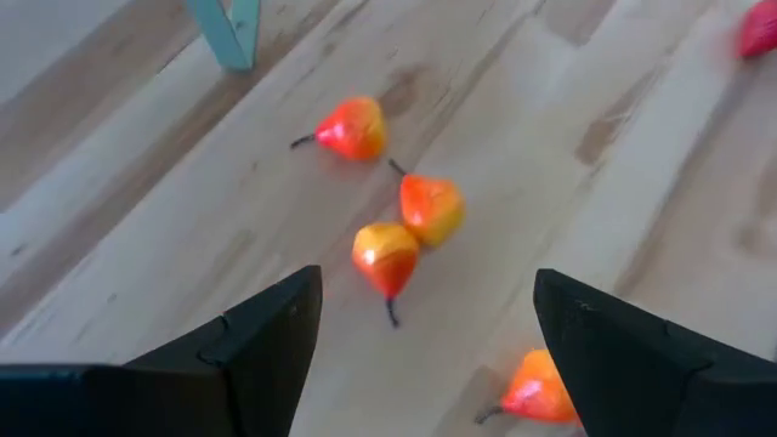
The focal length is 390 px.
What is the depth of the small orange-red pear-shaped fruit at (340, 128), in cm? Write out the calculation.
Actual size ≈ 2.6 cm
Opposite edges: (336, 152), (347, 100)
Size in pixels = √((347 - 336)² + (152 - 100)²) = 53 px
Distance from the camera = focal length × actual size / size in pixels = 390 × 2.6 / 53 = 19.1 cm
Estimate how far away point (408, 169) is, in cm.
21.2
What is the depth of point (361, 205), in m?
0.204
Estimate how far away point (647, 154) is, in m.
0.230
